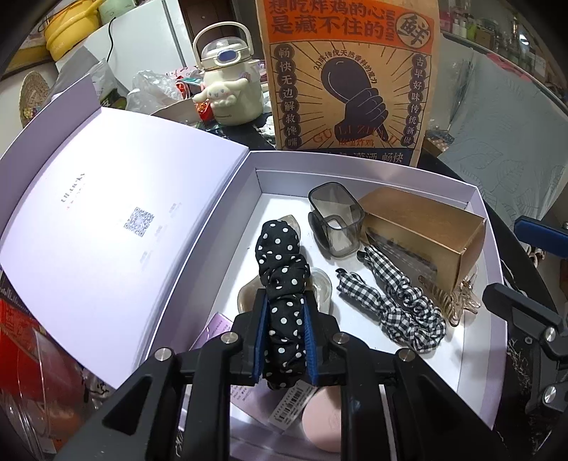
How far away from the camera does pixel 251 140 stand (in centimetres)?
30.6

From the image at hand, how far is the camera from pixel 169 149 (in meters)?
0.16

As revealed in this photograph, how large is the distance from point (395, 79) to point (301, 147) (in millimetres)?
109

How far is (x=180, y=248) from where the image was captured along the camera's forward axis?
133 mm

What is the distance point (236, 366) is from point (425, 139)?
1532mm

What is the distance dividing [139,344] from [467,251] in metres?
0.20

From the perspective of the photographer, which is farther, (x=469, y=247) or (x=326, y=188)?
(x=326, y=188)

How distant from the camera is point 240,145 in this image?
18.9 centimetres

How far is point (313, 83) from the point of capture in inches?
5.44

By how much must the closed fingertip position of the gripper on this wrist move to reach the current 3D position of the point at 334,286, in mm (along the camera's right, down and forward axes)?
(41, 2, 35)

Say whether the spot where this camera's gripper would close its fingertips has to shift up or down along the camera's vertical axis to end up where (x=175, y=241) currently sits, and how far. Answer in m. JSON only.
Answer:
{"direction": "up", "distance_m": 0.034}

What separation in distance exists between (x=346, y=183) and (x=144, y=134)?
20.0 cm

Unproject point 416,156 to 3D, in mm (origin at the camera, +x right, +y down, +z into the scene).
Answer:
(142, -89, 189)

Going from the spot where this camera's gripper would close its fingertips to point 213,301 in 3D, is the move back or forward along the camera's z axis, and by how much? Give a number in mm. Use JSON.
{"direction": "forward", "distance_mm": 38}

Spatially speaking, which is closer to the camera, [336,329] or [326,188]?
[336,329]

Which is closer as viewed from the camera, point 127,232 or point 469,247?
point 469,247

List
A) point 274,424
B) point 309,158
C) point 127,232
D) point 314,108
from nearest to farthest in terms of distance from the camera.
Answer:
point 274,424
point 127,232
point 314,108
point 309,158

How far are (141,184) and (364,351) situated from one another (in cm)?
18.0

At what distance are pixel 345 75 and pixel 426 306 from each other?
182 millimetres

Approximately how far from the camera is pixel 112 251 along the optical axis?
0.12 metres

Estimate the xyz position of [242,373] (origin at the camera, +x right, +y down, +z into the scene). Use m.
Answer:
(-0.014, 0.047, 0.065)

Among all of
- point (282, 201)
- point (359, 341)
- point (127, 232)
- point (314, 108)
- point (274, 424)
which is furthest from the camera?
point (282, 201)

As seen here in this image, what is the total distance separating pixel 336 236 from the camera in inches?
6.18

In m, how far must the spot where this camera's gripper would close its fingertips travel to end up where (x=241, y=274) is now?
0.06

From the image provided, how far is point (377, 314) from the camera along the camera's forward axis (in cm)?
13.5

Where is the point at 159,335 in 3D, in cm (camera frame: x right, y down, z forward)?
(-7.7, 5.9, 11.0)

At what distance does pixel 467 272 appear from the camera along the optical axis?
99 mm
